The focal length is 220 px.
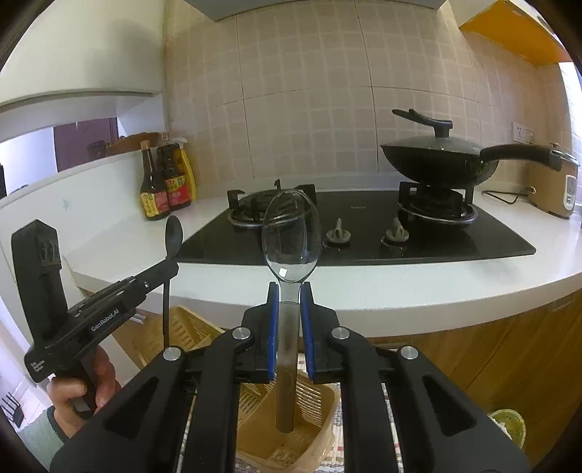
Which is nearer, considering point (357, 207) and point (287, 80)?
point (357, 207)

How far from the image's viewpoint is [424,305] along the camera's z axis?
21.2 centimetres

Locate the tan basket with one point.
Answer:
[317, 404]

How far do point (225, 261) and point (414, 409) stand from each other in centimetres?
33.8

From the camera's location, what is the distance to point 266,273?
12.34 inches

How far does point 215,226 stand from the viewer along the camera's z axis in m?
0.509

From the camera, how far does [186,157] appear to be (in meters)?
0.774

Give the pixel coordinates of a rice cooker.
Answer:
[557, 186]

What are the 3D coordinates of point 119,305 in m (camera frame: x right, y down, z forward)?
(-0.119, 0.048, 0.117)

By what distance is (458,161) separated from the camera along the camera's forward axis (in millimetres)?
307

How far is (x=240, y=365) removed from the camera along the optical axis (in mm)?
66

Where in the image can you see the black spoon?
(174, 233)

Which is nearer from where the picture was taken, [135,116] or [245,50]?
[245,50]

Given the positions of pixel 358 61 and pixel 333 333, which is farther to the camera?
pixel 358 61

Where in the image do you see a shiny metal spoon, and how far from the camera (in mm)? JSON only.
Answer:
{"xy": [292, 237], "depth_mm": 135}

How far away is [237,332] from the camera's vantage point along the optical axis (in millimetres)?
79

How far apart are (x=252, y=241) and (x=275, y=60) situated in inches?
25.83

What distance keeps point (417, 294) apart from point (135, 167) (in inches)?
33.68

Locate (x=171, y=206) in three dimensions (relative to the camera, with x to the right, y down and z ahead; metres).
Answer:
(-0.416, -0.107, 0.702)

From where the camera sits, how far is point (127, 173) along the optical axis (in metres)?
0.590

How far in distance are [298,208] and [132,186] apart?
0.746 m
